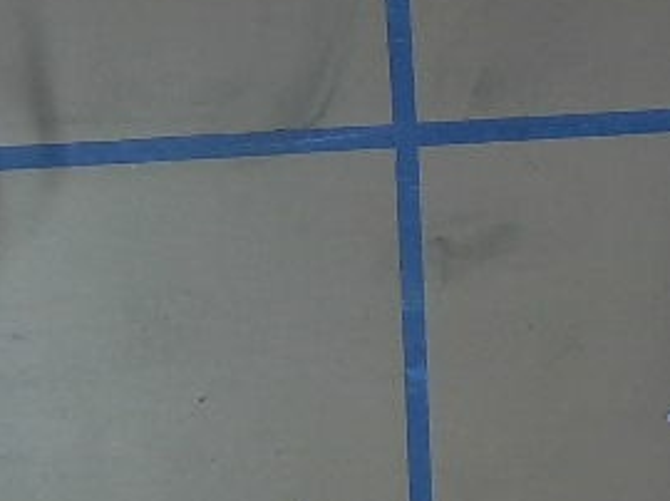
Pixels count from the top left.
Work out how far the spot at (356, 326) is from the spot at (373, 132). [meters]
0.084
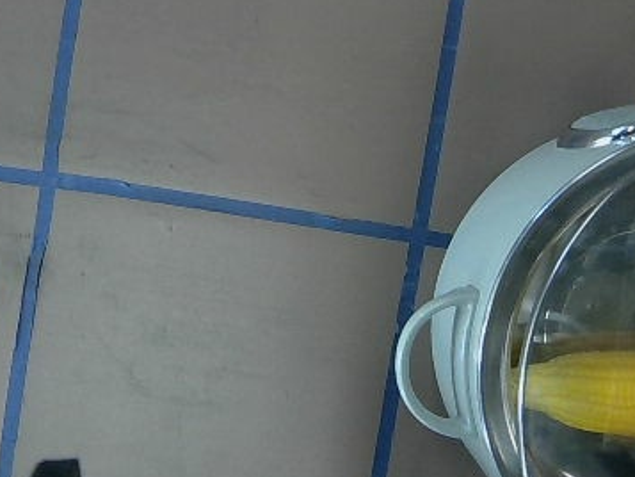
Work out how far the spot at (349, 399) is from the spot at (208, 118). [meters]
0.202
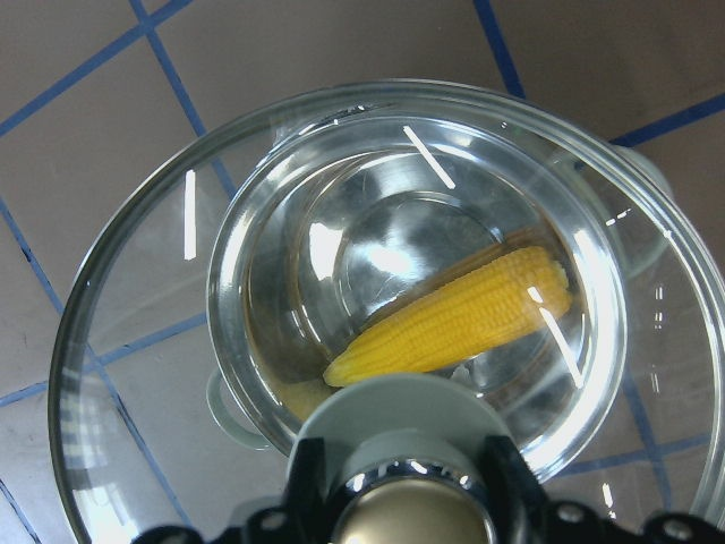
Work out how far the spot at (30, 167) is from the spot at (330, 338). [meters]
0.368
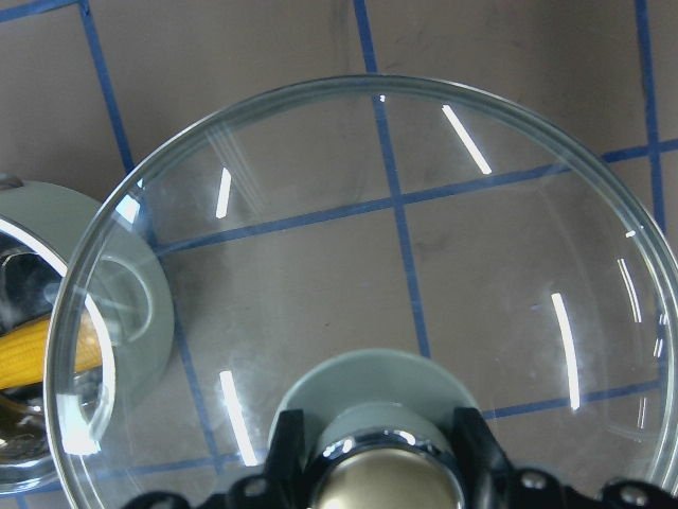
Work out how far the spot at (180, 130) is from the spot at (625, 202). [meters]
0.392
